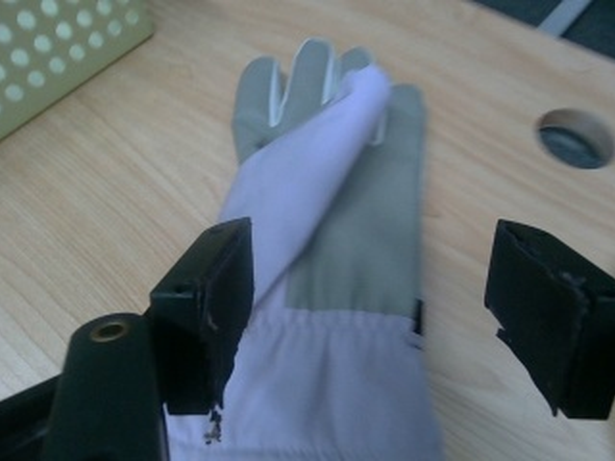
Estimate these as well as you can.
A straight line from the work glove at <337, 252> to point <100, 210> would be 5.5 inches long.
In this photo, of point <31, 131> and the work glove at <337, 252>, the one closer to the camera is the work glove at <337, 252>.
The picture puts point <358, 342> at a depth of 6.9 inches.
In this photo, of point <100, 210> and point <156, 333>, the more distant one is point <100, 210>.
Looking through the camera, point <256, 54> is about 11.8 inches away.
